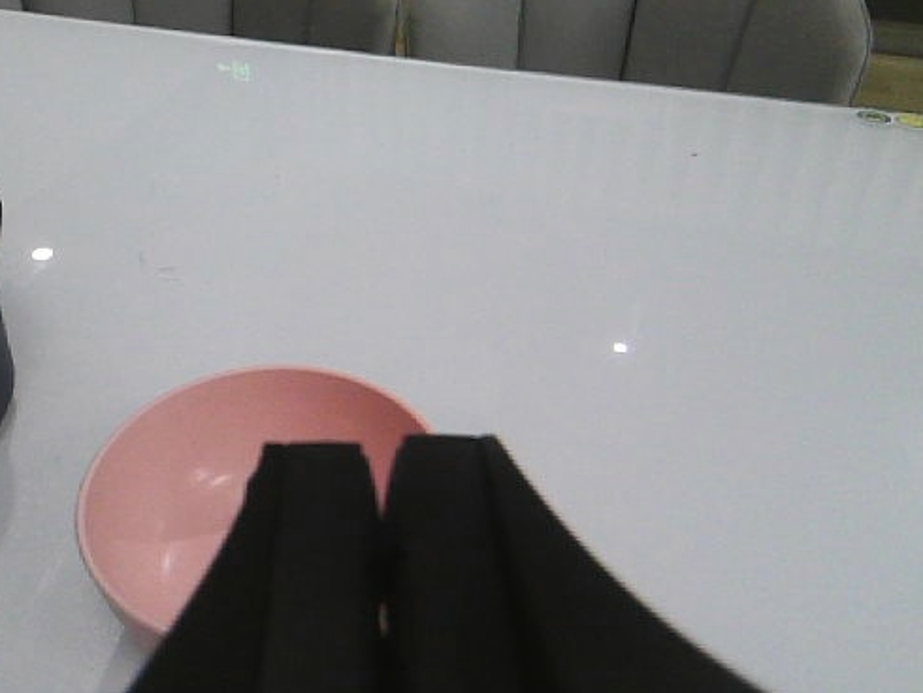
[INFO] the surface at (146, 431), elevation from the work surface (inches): 2
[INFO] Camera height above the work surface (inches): 12
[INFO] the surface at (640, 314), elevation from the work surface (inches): 0
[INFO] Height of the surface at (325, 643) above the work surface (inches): 9
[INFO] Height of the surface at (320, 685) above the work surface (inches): 9
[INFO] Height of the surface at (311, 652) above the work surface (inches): 9
